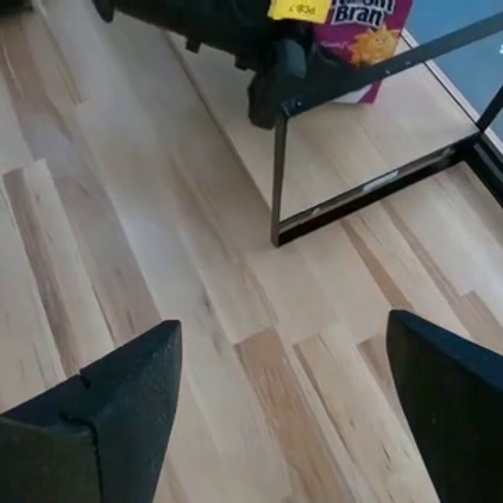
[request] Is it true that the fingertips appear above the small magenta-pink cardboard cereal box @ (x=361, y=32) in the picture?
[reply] no
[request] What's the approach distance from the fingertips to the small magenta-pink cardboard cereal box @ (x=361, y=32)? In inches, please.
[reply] 11.0in
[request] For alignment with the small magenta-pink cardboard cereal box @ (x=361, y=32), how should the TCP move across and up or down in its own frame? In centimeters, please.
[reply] 7.7cm to the right / 9.1cm up
